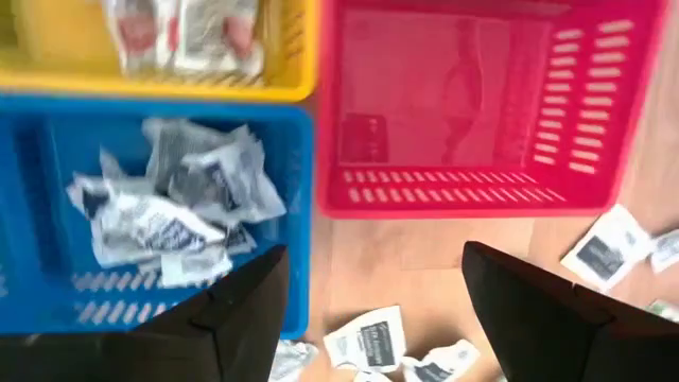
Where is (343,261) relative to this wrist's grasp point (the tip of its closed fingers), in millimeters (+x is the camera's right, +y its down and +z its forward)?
(-9, 25, 116)

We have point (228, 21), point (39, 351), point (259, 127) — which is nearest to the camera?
point (39, 351)

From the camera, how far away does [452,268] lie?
9.46 inches

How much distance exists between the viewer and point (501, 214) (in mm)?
166

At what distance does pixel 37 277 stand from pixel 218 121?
0.420 ft

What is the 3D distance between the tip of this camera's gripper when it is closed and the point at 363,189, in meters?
0.068

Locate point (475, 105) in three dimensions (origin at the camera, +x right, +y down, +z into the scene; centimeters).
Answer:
(8.0, -5.3, 20.5)

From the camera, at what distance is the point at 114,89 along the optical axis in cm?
12.6

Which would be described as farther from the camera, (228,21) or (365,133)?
(365,133)

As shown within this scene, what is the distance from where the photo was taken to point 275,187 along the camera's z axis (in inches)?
7.19

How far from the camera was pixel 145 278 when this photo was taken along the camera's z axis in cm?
18.6

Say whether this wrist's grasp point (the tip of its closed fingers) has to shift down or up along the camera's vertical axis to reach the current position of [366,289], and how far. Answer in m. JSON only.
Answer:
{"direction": "down", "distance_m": 0.046}

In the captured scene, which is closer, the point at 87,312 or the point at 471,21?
the point at 87,312

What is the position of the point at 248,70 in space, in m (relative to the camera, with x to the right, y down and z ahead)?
(-0.048, -0.063, 0.174)

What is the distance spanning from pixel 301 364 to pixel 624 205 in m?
0.260

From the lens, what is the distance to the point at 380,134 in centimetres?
20.1

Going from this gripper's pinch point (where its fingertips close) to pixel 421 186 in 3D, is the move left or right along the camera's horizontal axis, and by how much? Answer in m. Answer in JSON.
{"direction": "right", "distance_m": 0.032}

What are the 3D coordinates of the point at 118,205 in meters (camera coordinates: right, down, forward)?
(-0.095, 0.005, 0.145)

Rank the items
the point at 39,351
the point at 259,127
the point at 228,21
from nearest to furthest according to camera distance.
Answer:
the point at 39,351 < the point at 228,21 < the point at 259,127

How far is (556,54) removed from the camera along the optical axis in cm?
19.3

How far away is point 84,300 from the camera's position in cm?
17.3

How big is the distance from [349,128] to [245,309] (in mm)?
143

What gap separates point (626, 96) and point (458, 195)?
8.7 cm

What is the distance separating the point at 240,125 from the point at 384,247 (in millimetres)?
118

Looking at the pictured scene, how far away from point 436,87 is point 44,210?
229 mm

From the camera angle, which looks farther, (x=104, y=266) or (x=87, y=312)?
(x=104, y=266)

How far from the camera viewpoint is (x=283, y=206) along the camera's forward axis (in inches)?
7.04
